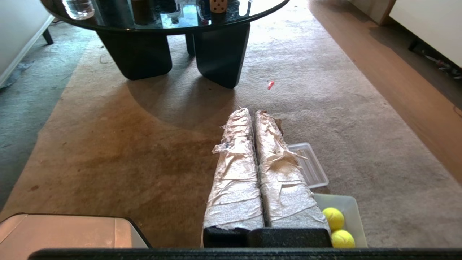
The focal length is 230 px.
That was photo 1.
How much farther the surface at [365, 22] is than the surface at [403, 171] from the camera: 831 mm.
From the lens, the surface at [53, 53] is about 1336 mm away.
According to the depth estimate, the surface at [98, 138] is 932 mm from the camera.
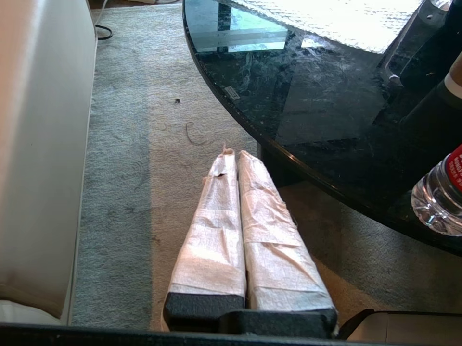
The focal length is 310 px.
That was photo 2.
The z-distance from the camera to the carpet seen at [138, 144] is 902 mm.
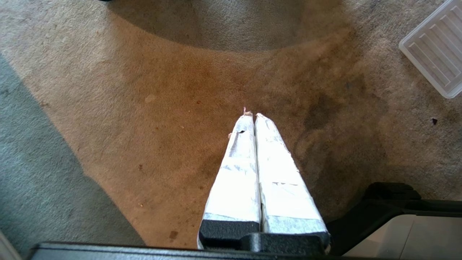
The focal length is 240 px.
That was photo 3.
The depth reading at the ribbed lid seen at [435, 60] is 571 mm.
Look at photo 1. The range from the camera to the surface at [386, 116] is 1036 mm.
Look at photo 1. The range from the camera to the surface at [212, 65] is 1101 mm.
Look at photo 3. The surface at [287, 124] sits 584 mm from the camera.
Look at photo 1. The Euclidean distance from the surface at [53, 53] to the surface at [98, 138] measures 802 mm.
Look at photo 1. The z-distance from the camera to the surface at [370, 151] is 905 mm.
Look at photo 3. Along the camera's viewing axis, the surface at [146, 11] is 595 mm out.
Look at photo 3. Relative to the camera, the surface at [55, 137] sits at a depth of 598 mm.
